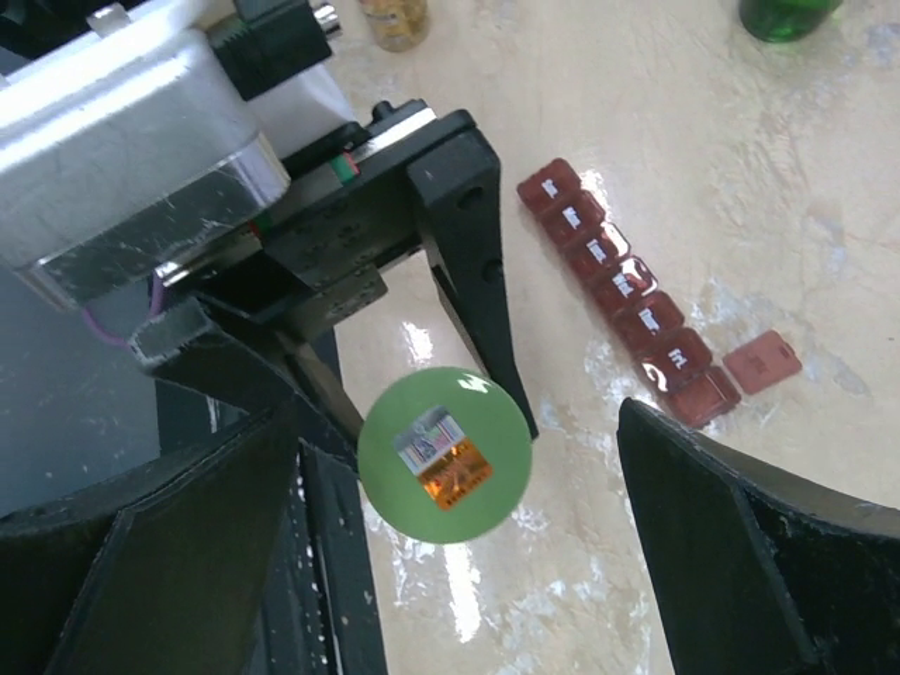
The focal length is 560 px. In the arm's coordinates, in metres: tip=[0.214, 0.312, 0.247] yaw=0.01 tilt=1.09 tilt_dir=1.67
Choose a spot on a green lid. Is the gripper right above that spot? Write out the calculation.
Green lid: at (445, 453)
Where the gripper would land: (461, 415)
Gap right in the picture ≈ -0.005 m
Gap up in the picture ≈ -0.010 m
Picture right, in the arm's axes = (cos(yaw), sin(yaw)) = (cos(0.01), sin(0.01)) = (1.000, 0.010)
Picture up, in the arm's axes = (-sin(yaw), cos(yaw)) = (-0.010, 1.000)
Move = gap right * picture right + gap up * picture up = -0.005 * (1.000, 0.010) + (-0.010) * (-0.010, 1.000) = (-0.005, -0.010) m
Goal = tip + move = (0.214, 0.312) + (-0.005, -0.010) = (0.209, 0.302) m
Length of the move = sqrt((-0.005)^2 + (-0.010)^2) = 0.011 m
Lined up (within 0.02 m)? 0.011 < 0.02, so yes
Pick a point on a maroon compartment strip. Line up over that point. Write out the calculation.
Maroon compartment strip: at (619, 288)
Where the gripper would land: (461, 415)
Gap right in the picture ≈ 0.067 m
Gap up in the picture ≈ 0.096 m
Picture right, in the arm's axes = (cos(yaw), sin(yaw)) = (cos(0.01), sin(0.01)) = (1.000, 0.010)
Picture up, in the arm's axes = (-sin(yaw), cos(yaw)) = (-0.010, 1.000)
Move = gap right * picture right + gap up * picture up = 0.067 * (1.000, 0.010) + 0.096 * (-0.010, 1.000) = (0.066, 0.097) m
Goal = tip + move = (0.214, 0.312) + (0.066, 0.097) = (0.280, 0.409) m
Length of the move = sqrt(0.066^2 + 0.097^2) = 0.117 m
Lined up before moving (within 0.02 m)? 0.117 >= 0.02, so no
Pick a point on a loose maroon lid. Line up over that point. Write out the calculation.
Loose maroon lid: at (764, 360)
Where the gripper would land: (461, 415)
Gap right in the picture ≈ 0.143 m
Gap up in the picture ≈ 0.044 m
Picture right, in the arm's axes = (cos(yaw), sin(yaw)) = (cos(0.01), sin(0.01)) = (1.000, 0.010)
Picture up, in the arm's axes = (-sin(yaw), cos(yaw)) = (-0.010, 1.000)
Move = gap right * picture right + gap up * picture up = 0.143 * (1.000, 0.010) + 0.044 * (-0.010, 1.000) = (0.143, 0.045) m
Goal = tip + move = (0.214, 0.312) + (0.143, 0.045) = (0.357, 0.357) m
Length of the move = sqrt(0.143^2 + 0.045^2) = 0.150 m
Lined up before moving (within 0.02 m)? 0.150 >= 0.02, so no
